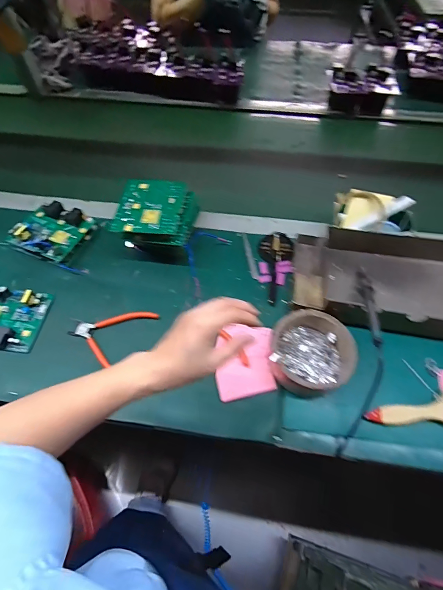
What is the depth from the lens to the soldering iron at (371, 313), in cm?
53.0
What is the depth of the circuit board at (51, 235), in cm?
65.5
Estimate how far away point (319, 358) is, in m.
0.492
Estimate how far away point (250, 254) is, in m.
0.642
